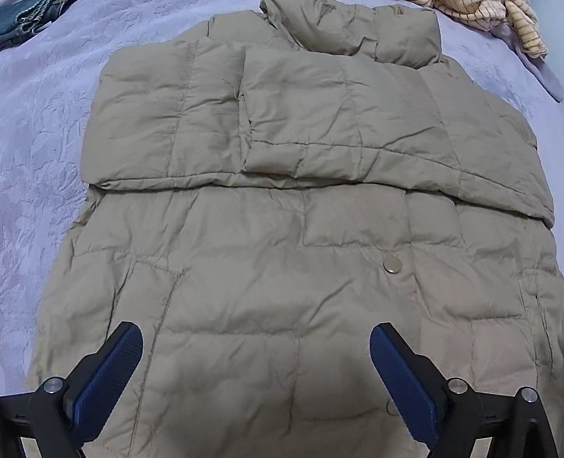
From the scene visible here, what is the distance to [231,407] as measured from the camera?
159 millimetres

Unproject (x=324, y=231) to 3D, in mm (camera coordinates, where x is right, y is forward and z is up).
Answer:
(32, 213, -1)

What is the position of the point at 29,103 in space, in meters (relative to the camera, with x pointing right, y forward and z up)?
(-0.323, 0.239, 0.173)

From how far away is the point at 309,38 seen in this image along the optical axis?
270mm

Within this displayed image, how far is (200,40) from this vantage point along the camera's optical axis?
245 millimetres

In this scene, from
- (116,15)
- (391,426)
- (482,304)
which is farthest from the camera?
(116,15)

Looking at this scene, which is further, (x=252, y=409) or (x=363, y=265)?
(x=363, y=265)

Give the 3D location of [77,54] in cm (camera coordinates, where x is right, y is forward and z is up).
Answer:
(-27.9, 27.4, 25.5)

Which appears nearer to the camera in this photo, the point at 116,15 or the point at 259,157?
the point at 259,157

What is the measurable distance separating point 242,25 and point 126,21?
0.696 ft

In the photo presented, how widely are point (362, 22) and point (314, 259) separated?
29.5 cm

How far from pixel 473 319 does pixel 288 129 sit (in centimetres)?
21.9

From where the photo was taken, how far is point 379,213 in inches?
8.63

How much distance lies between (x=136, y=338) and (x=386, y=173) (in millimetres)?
212

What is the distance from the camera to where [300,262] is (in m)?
0.198

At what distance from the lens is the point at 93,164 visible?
0.200 m

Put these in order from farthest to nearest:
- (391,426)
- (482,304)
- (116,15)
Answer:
(116,15)
(482,304)
(391,426)

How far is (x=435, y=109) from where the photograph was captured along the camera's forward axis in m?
0.244

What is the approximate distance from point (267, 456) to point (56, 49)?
0.559 m

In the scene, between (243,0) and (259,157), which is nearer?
(259,157)

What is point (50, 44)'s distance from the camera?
0.276 m

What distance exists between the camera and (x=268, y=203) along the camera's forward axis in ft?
0.724

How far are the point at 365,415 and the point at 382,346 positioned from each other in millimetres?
102
